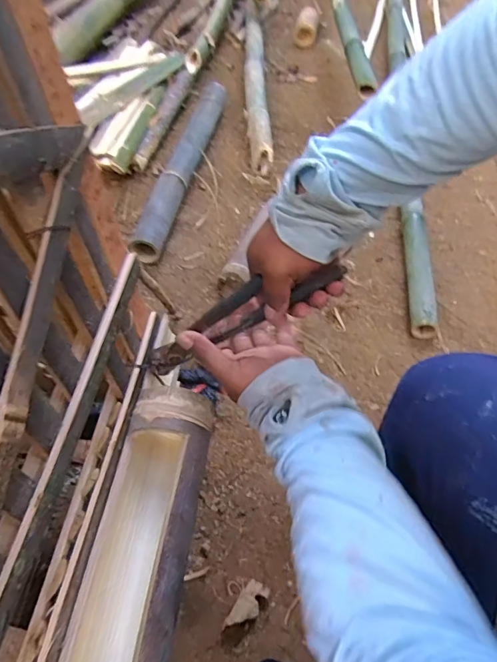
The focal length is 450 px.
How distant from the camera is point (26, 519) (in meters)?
0.30

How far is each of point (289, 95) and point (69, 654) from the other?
1.93 m

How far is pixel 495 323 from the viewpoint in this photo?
1036 mm

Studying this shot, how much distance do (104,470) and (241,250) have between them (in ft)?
2.65

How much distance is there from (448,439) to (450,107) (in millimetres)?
344

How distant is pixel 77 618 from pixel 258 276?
0.32 m

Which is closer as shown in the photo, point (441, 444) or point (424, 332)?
point (441, 444)

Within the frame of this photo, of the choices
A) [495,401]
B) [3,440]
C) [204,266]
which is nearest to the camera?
[3,440]

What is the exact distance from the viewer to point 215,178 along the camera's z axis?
1449 mm

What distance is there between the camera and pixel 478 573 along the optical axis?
1.369 ft

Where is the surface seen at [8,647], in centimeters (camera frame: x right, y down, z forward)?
(-26.1, 34.5, 49.3)

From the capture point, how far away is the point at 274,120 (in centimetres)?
172.5

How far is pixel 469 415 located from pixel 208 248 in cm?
88.3

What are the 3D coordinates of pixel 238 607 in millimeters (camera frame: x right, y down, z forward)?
(-16, 415, 682)

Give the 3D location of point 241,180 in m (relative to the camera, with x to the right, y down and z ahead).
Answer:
(-0.022, -0.479, 1.439)

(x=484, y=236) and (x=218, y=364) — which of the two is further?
(x=484, y=236)

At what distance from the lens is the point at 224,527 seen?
76.6 cm

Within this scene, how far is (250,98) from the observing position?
5.212 feet

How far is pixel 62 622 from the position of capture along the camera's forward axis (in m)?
0.34

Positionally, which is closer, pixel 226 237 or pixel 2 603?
pixel 2 603

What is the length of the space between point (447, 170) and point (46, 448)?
0.35 meters

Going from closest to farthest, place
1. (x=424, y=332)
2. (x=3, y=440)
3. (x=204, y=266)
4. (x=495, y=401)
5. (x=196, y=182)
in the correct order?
(x=3, y=440) → (x=495, y=401) → (x=424, y=332) → (x=204, y=266) → (x=196, y=182)

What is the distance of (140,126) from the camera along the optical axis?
59.15 inches
